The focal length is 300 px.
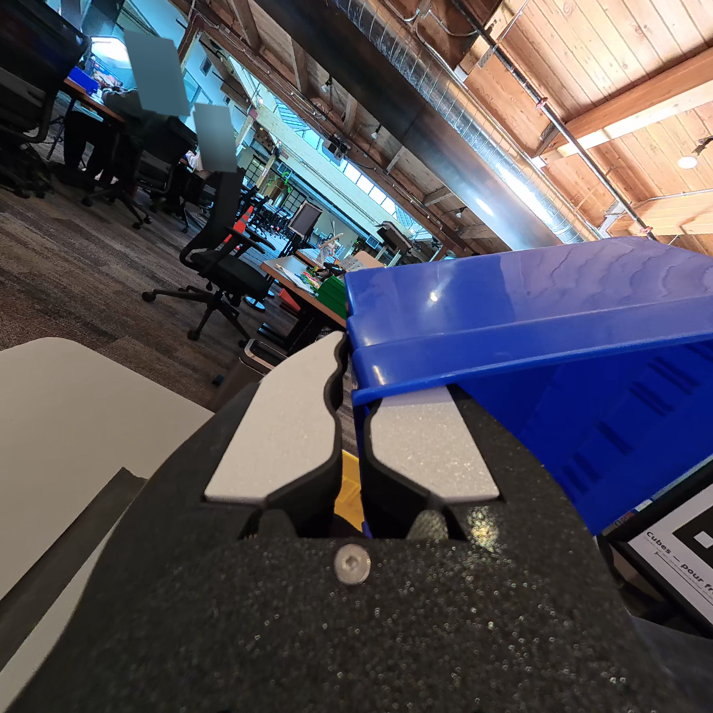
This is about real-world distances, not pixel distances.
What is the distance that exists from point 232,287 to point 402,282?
6.660 ft

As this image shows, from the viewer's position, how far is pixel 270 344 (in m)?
2.539

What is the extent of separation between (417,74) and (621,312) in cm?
375.7

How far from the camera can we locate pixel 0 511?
199 mm

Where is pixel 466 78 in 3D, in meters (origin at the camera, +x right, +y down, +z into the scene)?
(1.166, -2.948, 3.169)

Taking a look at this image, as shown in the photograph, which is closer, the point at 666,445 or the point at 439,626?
the point at 439,626

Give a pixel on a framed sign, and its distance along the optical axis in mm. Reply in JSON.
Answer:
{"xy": [679, 563], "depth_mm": 523}

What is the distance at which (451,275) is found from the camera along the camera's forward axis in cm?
13.8

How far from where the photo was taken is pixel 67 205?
7.374 ft

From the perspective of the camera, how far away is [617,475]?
0.227 m

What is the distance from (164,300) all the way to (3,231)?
2.492 ft

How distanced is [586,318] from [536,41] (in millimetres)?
4066

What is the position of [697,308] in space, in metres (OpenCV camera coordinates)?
(0.126, -0.018, 0.111)

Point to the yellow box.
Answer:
(347, 497)

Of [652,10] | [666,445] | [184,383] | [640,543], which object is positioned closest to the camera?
[666,445]

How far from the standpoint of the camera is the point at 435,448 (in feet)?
0.242

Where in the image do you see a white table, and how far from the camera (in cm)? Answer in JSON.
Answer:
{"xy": [77, 424], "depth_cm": 27.7}

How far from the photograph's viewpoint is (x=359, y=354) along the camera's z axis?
101mm

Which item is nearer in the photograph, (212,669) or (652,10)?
(212,669)

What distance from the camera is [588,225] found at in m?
3.392
